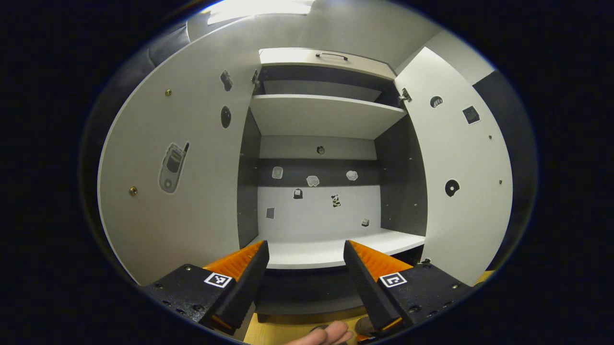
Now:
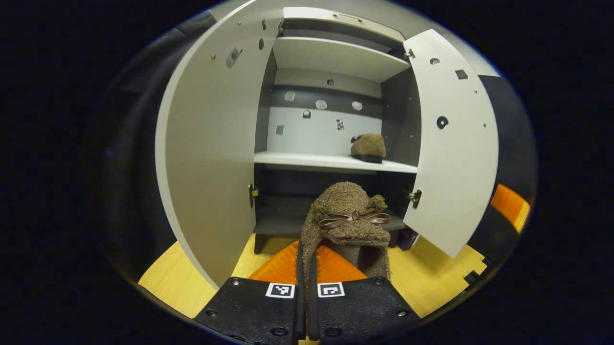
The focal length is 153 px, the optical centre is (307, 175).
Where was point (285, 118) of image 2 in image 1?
[274, 199]
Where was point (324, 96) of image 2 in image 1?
[315, 169]
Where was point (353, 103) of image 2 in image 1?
[347, 173]
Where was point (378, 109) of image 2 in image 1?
[375, 174]
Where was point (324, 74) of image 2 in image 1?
[312, 140]
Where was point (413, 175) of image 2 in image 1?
[420, 247]
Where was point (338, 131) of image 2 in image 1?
[335, 208]
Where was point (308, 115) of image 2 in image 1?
[299, 194]
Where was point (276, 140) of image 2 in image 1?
[267, 224]
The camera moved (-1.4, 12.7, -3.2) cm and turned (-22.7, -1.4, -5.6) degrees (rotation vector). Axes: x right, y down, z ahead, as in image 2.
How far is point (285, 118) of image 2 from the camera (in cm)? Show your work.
Match in image 1: (274, 199)
Lens distortion: too large to triangulate
Estimated depth ≈ 56.7 cm
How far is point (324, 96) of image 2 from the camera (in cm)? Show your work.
Match in image 1: (315, 169)
Lens distortion: too large to triangulate
Estimated depth ≈ 54.4 cm
